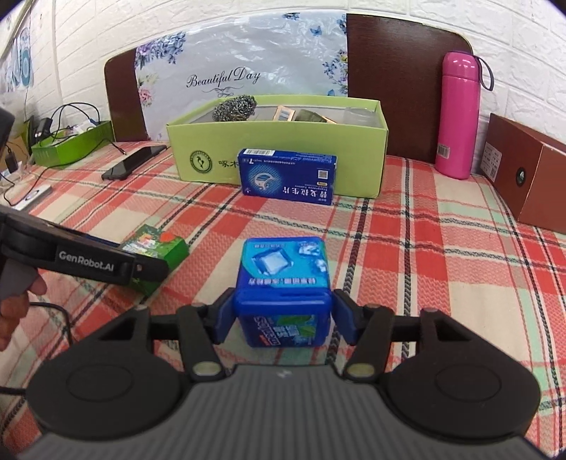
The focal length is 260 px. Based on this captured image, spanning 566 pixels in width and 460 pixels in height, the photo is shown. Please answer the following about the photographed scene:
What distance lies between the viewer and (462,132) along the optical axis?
0.301 m

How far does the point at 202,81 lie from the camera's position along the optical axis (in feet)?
1.495

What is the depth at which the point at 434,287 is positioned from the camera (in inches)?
7.64

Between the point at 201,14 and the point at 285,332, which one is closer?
the point at 285,332

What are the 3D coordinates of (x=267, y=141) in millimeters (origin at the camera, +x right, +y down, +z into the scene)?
(-19, -100, 288)

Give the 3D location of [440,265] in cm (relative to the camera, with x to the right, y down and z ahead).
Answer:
(14.6, 3.4, 21.3)

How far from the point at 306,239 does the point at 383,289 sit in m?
0.093

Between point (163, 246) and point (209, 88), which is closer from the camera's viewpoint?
point (163, 246)

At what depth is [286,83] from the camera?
1.348 ft

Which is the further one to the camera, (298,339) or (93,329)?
(93,329)

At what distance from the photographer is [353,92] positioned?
15.18 inches

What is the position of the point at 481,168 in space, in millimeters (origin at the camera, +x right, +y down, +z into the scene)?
(352, -108, 362)

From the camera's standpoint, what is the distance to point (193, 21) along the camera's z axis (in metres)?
0.398

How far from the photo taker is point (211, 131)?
29.7 cm

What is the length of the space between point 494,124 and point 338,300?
42.2cm

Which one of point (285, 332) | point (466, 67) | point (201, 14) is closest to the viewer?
point (285, 332)

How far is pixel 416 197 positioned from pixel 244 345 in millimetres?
262

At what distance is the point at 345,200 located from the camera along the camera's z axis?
0.304 meters

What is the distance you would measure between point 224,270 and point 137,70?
0.569m

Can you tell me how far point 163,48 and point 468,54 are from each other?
0.576m

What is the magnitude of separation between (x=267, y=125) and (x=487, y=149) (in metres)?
0.372

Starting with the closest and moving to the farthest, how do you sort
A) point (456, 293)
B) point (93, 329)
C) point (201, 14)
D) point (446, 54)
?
point (93, 329) < point (456, 293) < point (446, 54) < point (201, 14)

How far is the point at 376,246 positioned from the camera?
0.785 feet
